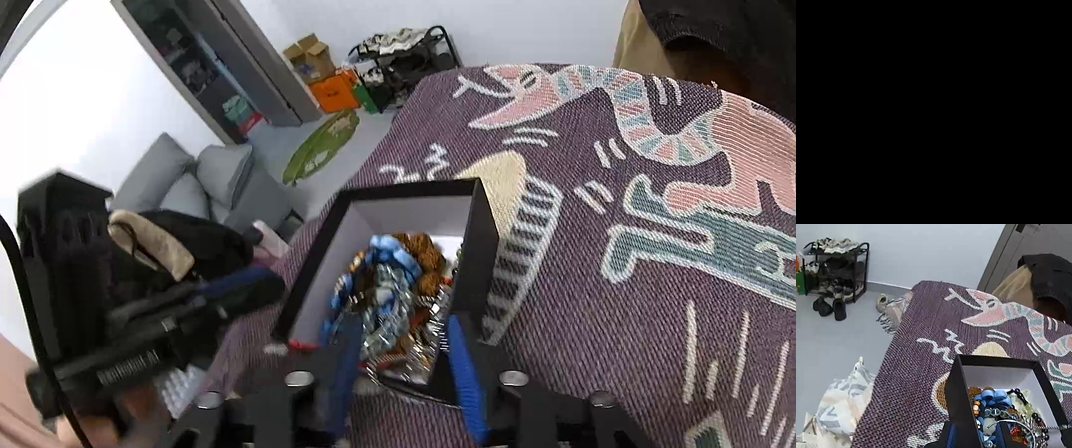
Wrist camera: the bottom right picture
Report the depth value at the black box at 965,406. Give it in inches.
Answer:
5.9
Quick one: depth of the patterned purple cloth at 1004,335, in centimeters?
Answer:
33.4
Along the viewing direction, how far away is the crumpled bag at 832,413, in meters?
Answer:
0.318
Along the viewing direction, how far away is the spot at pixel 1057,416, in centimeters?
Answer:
15.4
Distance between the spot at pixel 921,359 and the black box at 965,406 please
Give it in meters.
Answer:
0.105
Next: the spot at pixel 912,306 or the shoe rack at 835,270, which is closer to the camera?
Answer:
spot at pixel 912,306
